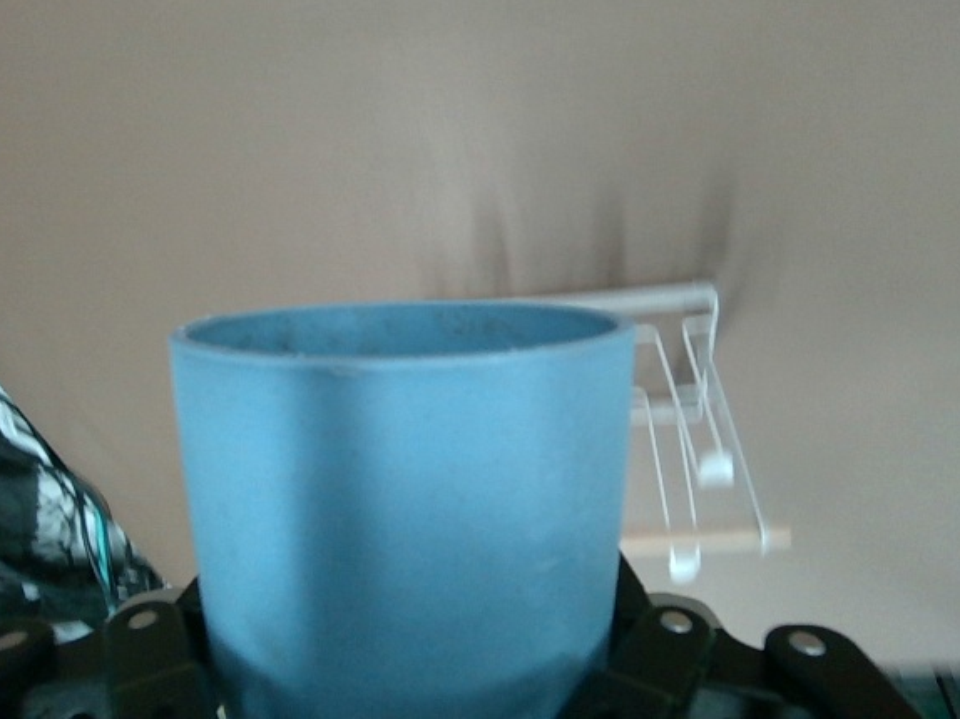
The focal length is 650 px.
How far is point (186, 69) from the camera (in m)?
0.398
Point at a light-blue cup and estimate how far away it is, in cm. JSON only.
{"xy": [403, 469], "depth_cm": 9.2}
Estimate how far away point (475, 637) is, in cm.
9.9
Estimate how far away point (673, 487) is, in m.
0.658
